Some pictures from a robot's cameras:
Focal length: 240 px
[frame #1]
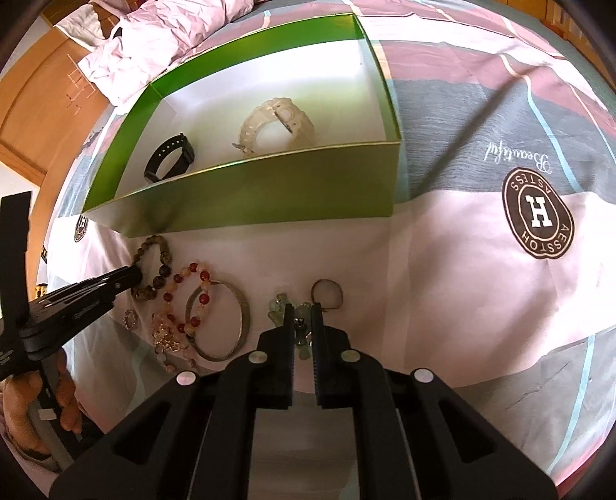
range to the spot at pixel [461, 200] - 137mm
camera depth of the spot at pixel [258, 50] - 192mm
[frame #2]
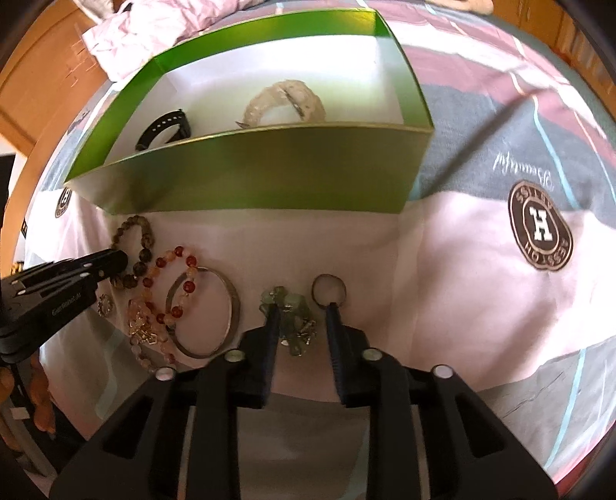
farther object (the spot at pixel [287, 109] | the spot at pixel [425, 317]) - the spot at pixel [287, 109]
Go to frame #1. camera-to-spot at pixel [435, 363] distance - 115mm
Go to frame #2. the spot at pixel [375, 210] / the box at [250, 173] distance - 78mm
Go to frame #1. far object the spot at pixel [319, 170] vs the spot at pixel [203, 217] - the spot at pixel [203, 217]
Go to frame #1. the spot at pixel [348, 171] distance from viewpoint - 106mm
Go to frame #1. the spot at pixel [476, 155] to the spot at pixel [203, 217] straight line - 211mm
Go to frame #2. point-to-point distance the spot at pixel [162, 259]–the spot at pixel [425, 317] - 183mm
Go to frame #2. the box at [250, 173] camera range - 116mm
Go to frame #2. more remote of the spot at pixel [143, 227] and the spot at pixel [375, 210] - the spot at pixel [143, 227]
